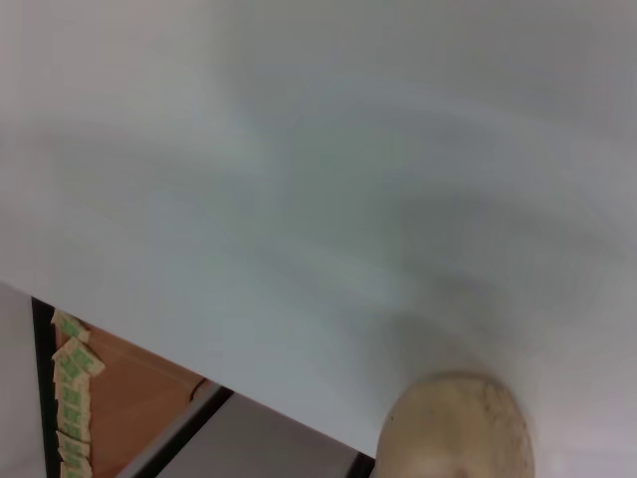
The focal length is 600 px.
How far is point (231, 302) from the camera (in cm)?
27.4
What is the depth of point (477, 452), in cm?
20.1
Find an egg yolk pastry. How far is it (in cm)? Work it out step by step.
Location: (456, 431)
Edges: (383, 424), (527, 424)
Span in the image = 527 - 383 = 144 px
Physical span ~ 5.1 cm
Distance from the camera = focal length * physical span / span in the image = 600 * 5.1 / 144 = 21.2 cm
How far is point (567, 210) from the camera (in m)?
0.198
